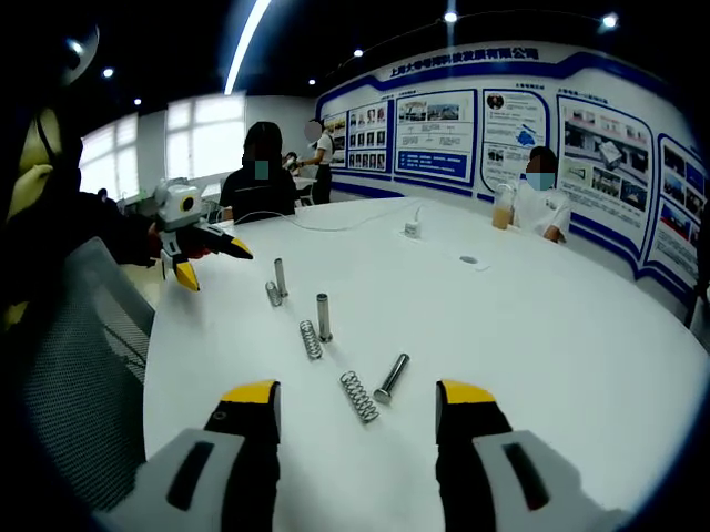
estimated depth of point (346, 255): 474 millimetres
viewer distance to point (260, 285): 359 millimetres
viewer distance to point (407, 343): 255 millimetres
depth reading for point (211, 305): 300 millimetres
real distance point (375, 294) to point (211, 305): 251 millimetres
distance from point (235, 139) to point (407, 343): 4641 millimetres
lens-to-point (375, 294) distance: 346 millimetres
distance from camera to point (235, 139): 3351 millimetres
